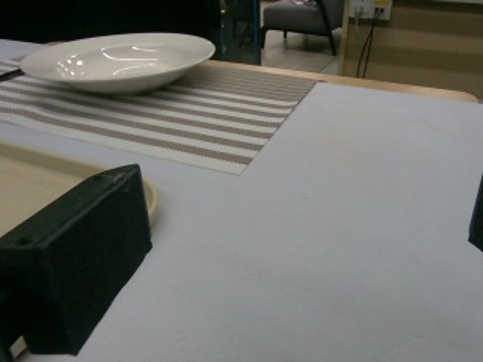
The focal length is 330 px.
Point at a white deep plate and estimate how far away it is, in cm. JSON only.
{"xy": [119, 61], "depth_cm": 44.9}
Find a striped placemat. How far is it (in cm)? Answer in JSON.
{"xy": [193, 113], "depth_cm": 33.4}
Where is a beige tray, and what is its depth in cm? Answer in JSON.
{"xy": [12, 181], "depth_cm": 23.0}
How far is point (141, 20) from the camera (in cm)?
118.8
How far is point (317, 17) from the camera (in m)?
2.508
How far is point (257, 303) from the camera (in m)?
0.156
